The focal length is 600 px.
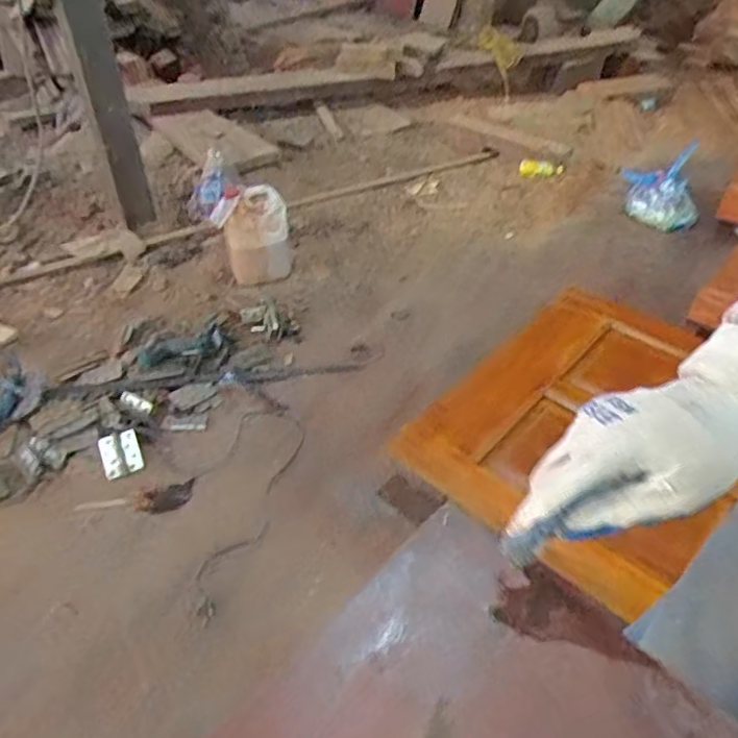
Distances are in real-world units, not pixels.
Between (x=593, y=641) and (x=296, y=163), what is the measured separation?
8.420ft

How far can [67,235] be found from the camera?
234.9 cm

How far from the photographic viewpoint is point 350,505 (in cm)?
130.9

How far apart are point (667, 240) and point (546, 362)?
3.502ft

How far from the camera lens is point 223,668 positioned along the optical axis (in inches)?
41.33

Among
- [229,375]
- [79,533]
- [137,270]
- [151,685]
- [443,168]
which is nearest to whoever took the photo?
[151,685]

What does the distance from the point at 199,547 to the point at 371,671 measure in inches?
38.56

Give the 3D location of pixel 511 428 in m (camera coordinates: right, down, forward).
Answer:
(0.309, 0.130, 1.296)

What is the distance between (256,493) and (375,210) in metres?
1.406

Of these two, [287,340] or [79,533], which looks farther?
[287,340]

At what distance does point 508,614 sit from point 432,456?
2.963 feet

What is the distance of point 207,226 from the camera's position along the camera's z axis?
227.4cm

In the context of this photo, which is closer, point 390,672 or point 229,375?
point 390,672

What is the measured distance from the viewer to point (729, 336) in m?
0.336

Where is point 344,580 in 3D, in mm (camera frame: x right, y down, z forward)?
(-48, 417, 1179)

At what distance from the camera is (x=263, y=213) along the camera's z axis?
1.856 m

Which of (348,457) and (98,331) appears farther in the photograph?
(98,331)

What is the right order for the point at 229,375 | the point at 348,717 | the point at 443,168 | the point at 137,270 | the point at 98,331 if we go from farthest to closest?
the point at 443,168 → the point at 137,270 → the point at 98,331 → the point at 229,375 → the point at 348,717

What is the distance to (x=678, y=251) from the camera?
2.129 meters

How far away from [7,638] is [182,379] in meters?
0.698

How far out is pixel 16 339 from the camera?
5.827ft

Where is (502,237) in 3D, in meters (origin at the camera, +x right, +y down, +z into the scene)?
(0.496, -0.488, 2.207)

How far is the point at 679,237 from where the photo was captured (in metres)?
2.174
